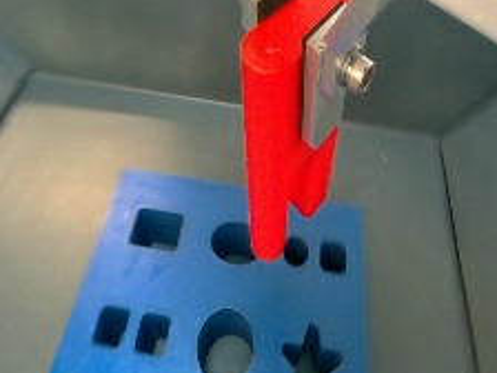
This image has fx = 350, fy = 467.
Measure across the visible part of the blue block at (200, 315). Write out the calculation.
Real span ≈ 22.8 cm
Edge pixels: (72, 315), (364, 315)
Span in the image = 364 - 72 = 292 px
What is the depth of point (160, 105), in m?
0.435
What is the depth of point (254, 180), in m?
0.152
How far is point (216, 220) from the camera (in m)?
0.308
